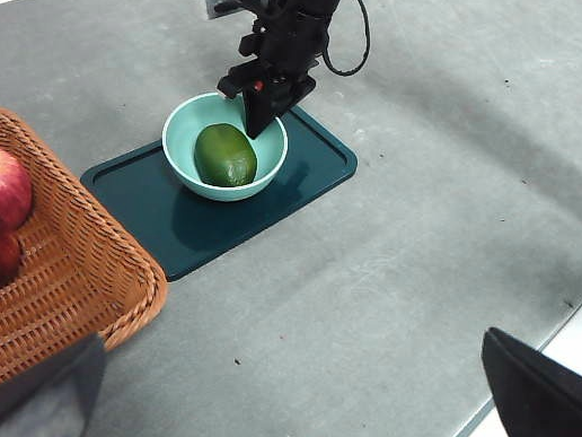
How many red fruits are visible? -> Two red fruits are visible.
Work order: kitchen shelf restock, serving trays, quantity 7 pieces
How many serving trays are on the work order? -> The work order lists 7 pieces.
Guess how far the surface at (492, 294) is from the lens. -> Around 48.6 centimetres.
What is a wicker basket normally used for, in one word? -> Storage
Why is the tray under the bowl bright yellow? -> The tray under the bowl is not yellow; it is dark teal.
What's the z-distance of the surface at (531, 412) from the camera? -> Looks like 9.9 centimetres.
